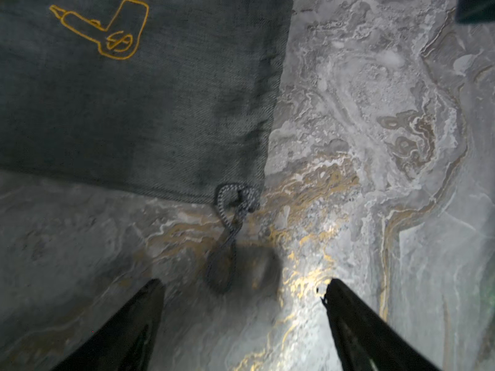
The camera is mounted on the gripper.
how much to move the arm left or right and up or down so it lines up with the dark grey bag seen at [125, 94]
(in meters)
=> Left 0.08 m, then up 0.07 m
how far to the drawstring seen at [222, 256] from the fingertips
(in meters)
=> 0.03 m
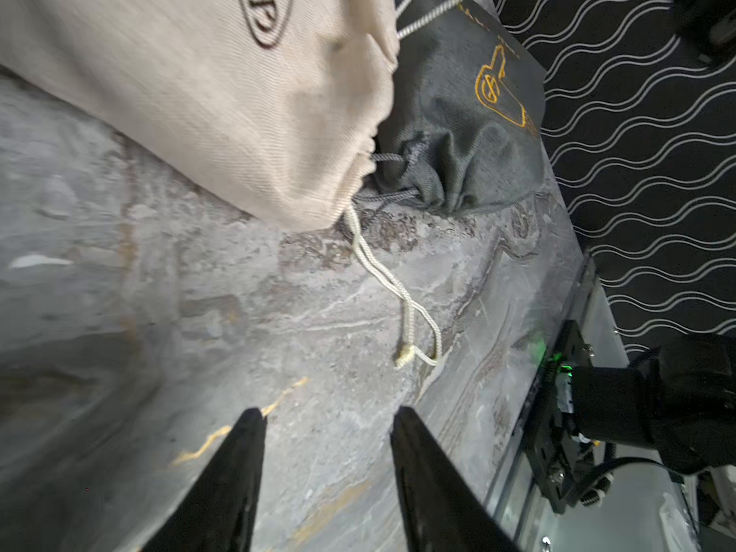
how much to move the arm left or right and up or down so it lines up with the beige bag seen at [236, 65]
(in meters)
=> Left 0.03 m, then up 0.09 m
